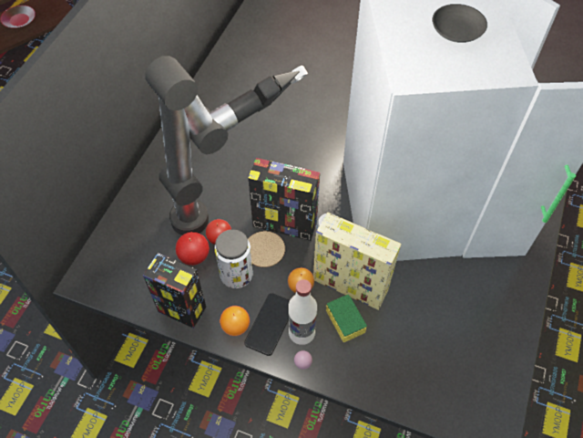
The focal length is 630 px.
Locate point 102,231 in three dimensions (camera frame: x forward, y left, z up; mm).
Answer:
(1603, 478, -31)

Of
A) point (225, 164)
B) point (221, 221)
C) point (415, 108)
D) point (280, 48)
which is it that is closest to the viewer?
point (415, 108)

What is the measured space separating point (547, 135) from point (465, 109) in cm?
18.7

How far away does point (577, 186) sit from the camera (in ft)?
8.198

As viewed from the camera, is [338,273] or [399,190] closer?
[399,190]

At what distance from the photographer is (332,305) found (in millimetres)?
1450

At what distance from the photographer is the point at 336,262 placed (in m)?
1.404

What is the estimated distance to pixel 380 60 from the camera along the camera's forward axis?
113.8 centimetres

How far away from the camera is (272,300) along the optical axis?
4.887 feet

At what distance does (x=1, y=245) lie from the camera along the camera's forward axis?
4.529 ft

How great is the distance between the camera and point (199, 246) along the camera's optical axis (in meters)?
1.502

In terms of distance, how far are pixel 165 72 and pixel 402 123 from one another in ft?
1.496

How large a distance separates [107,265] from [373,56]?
2.681 ft

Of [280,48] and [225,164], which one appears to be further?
[280,48]

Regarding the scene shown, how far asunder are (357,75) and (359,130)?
0.399 feet

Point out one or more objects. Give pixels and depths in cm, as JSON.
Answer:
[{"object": "coaster", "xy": [266, 249], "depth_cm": 157.0}, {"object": "box", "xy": [284, 198], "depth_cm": 146.4}]

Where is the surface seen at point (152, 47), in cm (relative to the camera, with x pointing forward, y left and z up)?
(174.9, 38.3, 47.1)

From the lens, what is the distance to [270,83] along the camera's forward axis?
4.517 feet
